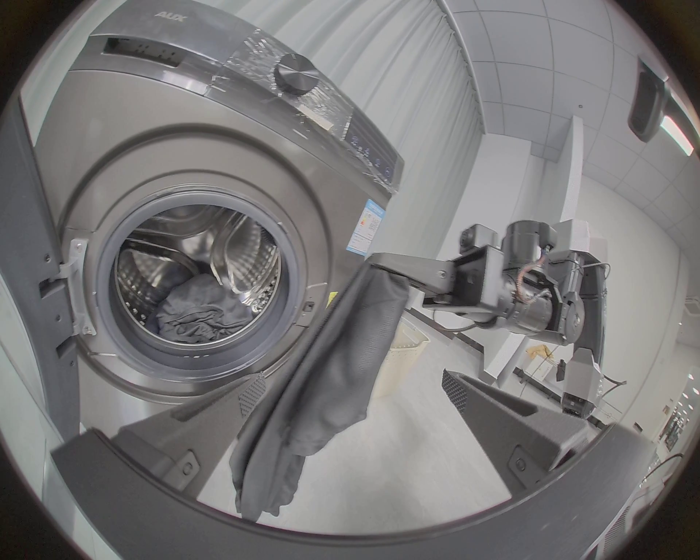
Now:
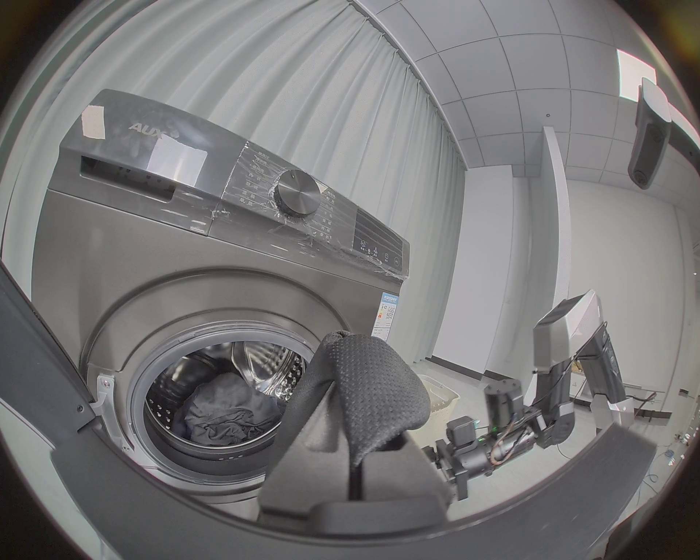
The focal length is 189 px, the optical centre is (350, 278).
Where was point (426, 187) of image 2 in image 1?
[438, 137]
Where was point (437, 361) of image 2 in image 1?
[416, 314]
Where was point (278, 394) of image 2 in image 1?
[254, 307]
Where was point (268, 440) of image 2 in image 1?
[237, 340]
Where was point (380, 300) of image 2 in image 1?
[364, 206]
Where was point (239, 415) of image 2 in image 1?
[210, 314]
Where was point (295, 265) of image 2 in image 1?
[283, 139]
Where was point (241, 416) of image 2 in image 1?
[212, 316]
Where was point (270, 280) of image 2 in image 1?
[256, 150]
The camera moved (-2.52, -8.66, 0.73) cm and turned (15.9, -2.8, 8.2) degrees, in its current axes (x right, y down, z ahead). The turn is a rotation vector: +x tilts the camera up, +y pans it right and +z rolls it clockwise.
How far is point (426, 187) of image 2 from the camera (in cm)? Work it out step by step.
Same point in image 1: (438, 137)
Lens distortion: too large to triangulate
Depth by eye ≈ 155.5 cm
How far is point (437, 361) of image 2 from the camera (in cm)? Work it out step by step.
Same point in image 1: (416, 314)
Lens distortion: too large to triangulate
Depth by eye ≈ 217.4 cm
